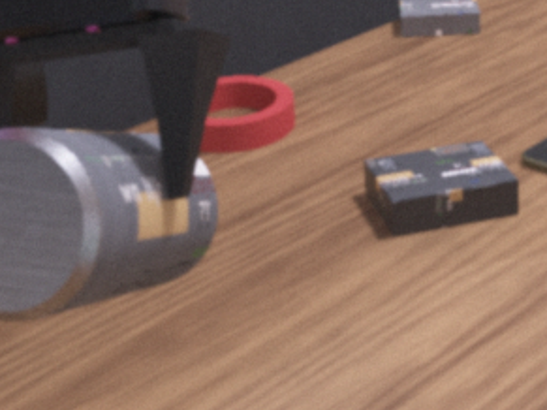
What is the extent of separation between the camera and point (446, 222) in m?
0.776

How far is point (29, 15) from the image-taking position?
1.416 feet

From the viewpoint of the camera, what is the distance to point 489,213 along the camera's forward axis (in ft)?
2.560

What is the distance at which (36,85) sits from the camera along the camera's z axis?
703 millimetres

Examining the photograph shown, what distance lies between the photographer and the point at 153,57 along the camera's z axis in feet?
1.393

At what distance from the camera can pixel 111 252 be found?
1.310ft

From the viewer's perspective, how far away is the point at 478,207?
776 mm

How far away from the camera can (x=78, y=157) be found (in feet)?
1.282
